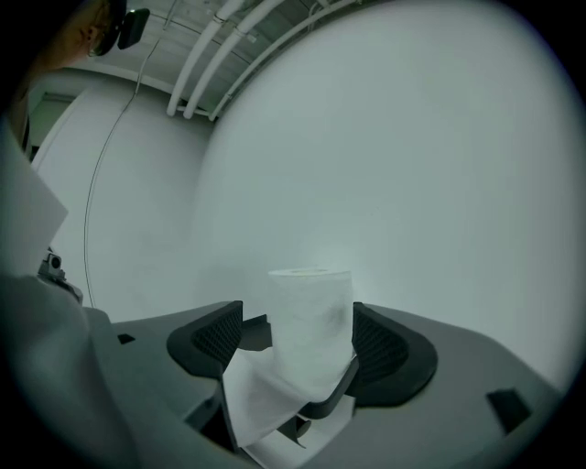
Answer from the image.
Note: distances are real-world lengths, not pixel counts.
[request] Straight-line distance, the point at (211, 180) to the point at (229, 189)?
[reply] 0.291 m
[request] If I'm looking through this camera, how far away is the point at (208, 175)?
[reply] 0.705 m
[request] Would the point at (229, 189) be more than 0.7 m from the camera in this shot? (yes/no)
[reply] no
